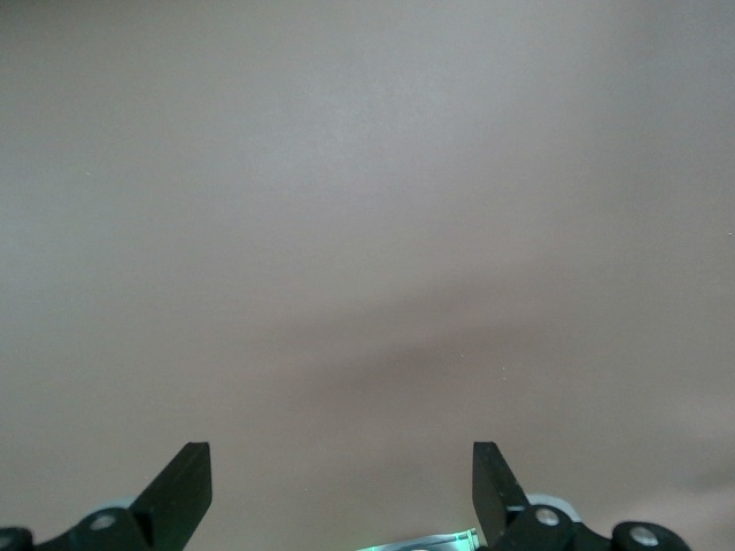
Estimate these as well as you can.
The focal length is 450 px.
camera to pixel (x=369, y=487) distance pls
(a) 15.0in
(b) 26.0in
b

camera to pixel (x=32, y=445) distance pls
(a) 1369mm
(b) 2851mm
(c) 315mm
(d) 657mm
d

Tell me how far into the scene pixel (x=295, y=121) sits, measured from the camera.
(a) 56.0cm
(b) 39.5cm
a

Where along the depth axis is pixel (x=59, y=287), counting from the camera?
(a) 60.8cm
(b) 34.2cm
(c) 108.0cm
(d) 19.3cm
a

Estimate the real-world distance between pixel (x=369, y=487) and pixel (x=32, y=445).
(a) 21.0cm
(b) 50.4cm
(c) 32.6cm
b

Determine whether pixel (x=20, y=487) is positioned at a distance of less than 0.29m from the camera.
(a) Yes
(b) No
b

